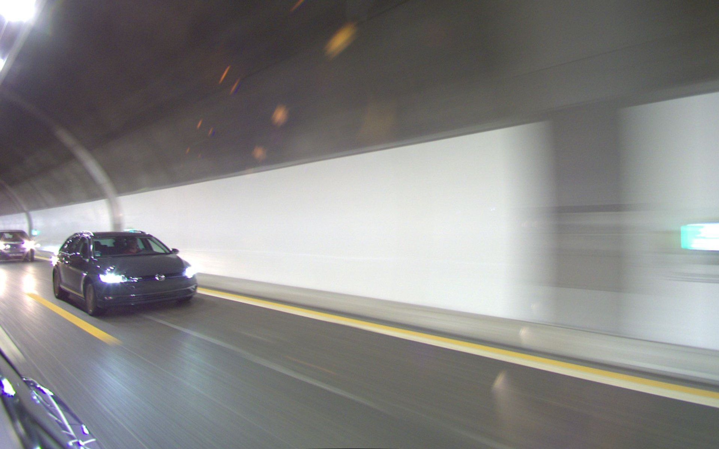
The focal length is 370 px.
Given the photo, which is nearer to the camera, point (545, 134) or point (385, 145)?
point (545, 134)

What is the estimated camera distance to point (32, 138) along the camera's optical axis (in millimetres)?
19093

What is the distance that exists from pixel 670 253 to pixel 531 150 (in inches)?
86.8

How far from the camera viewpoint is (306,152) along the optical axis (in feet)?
29.3

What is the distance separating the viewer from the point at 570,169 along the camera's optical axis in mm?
5552

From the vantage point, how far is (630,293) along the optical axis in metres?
5.02

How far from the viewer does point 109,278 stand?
7.40 m

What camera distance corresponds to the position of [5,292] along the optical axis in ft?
30.0

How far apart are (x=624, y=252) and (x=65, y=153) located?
74.0ft

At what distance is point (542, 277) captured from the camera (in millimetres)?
5751

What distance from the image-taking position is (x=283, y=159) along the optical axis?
375 inches

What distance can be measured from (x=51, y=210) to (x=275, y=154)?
84.6ft

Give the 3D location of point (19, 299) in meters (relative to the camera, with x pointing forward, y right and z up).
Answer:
(8.08, -7.23, -1.61)

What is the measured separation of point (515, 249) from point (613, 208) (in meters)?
1.45

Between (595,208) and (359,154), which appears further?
(359,154)

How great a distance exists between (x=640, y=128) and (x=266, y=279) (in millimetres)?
8526

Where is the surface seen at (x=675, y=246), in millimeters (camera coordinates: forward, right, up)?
(4795, 4126, -293)

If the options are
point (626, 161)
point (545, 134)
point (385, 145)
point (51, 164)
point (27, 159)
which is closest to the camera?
point (626, 161)

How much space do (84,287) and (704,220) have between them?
1031 centimetres

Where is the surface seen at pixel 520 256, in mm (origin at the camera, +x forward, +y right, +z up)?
(6011, 2686, -512)

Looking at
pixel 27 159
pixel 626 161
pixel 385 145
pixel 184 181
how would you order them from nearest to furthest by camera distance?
pixel 626 161 < pixel 385 145 < pixel 184 181 < pixel 27 159

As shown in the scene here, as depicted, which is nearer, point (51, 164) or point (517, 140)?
point (517, 140)

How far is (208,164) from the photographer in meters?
11.8
